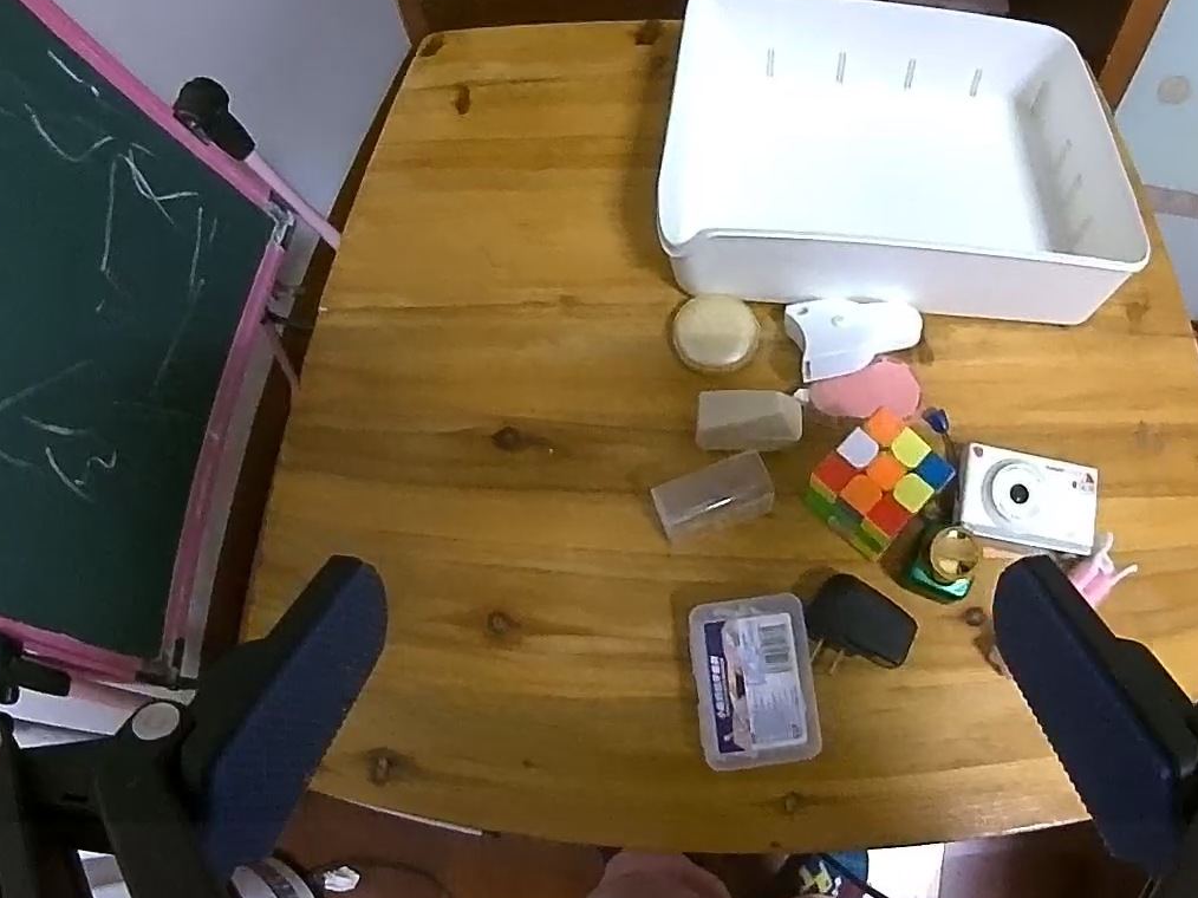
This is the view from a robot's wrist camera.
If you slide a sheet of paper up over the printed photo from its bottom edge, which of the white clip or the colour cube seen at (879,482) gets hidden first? the colour cube
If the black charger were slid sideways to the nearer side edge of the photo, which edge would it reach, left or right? right
